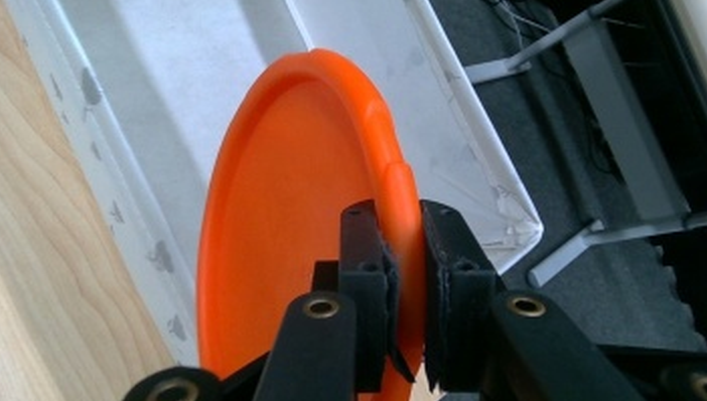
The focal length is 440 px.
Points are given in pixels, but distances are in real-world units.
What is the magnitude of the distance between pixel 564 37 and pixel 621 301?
1.15 metres

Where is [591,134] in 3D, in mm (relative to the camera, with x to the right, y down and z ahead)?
(1064, -298, 1934)

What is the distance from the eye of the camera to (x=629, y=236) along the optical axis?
1.56 meters

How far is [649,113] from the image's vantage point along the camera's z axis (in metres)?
1.50

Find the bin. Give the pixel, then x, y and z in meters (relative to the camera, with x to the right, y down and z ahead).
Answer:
(166, 55), at (-0.187, -0.145, 0.441)

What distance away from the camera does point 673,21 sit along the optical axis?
2.828 feet

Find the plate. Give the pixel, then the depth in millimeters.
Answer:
[289,236], 196 millimeters

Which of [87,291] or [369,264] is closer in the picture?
[369,264]

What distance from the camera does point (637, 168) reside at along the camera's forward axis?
5.070 ft

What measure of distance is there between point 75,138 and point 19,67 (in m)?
0.11

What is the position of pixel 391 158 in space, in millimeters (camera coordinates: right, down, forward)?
(9, -10, 99)

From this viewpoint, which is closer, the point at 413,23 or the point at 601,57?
the point at 413,23

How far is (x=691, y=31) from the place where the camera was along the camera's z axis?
896 mm

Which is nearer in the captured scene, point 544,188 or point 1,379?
point 1,379

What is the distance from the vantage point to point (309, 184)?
0.605 feet

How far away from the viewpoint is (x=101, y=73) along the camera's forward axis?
41.0 centimetres

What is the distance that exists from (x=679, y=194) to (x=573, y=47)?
639 mm

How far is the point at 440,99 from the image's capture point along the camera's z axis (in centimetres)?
41.1

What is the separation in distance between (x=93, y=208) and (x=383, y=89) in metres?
0.30
